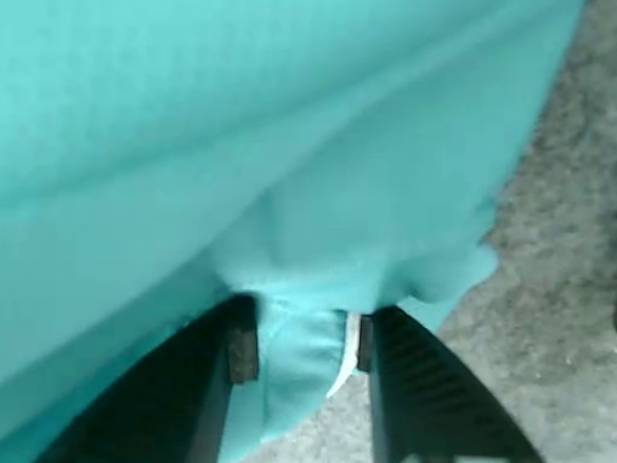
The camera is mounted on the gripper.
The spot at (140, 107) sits 3 in from the camera.
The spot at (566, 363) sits 6 in from the camera.
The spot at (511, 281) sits 5 in from the camera.
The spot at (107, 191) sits 4 in from the camera.
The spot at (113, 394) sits 4 in from the camera.
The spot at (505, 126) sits 4 in from the camera.
